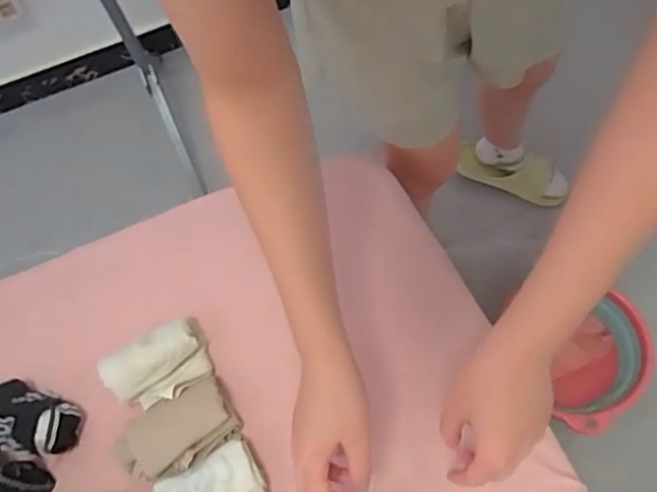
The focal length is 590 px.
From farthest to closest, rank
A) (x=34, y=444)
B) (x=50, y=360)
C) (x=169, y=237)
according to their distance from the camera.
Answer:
(x=169, y=237) → (x=50, y=360) → (x=34, y=444)

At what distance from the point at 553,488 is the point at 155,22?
111.6 cm

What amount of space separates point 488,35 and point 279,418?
1.646 feet

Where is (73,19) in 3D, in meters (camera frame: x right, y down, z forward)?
(-0.583, -0.517, 1.377)

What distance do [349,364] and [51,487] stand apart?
0.335 metres

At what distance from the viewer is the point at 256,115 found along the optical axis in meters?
0.411

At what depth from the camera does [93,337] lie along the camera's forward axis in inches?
25.07

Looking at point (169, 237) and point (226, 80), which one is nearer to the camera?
point (226, 80)

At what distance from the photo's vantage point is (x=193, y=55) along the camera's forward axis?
38.7 cm

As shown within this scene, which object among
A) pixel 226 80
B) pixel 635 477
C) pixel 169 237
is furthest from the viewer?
pixel 635 477

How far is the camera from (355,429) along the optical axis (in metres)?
0.436

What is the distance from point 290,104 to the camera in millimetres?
421

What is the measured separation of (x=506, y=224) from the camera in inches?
59.85

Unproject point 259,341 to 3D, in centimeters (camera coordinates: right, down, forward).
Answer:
(-8.7, 12.0, 73.8)

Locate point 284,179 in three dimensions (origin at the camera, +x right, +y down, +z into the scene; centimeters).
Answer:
(-3.2, -4.8, 42.6)

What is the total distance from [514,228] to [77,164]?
115.0 cm

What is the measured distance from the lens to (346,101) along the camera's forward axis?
74.0cm

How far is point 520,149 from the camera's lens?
1.242 meters

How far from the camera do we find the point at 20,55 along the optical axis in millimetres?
1347

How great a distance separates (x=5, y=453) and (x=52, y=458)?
4.4 centimetres

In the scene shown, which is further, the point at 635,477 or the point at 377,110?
the point at 635,477

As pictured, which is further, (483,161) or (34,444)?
(483,161)

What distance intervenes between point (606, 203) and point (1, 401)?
1.793 ft
